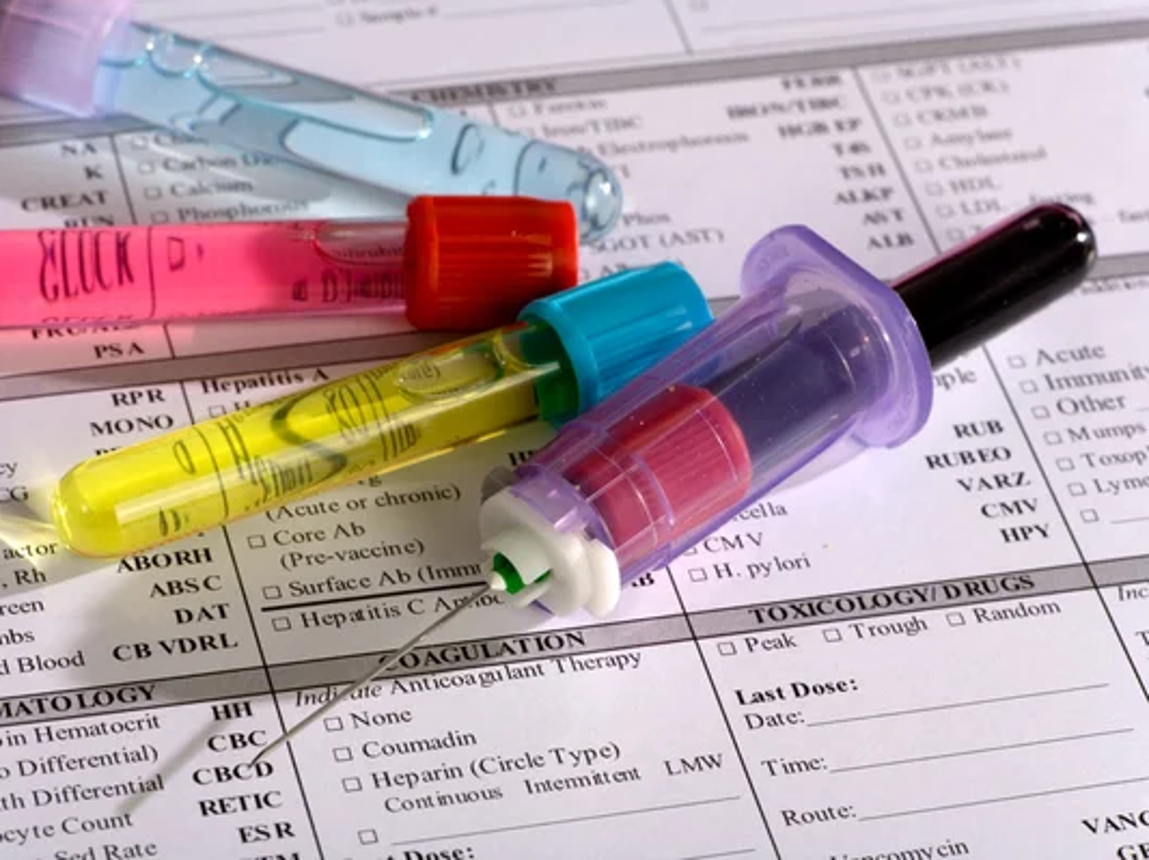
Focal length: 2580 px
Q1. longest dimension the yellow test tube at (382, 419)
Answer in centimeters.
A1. 8.0 centimeters.

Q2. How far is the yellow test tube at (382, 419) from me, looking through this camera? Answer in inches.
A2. 11.8 inches.

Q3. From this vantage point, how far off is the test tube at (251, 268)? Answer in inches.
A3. 12.3 inches.

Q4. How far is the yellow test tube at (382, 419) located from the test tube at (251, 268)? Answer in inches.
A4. 1.1 inches.

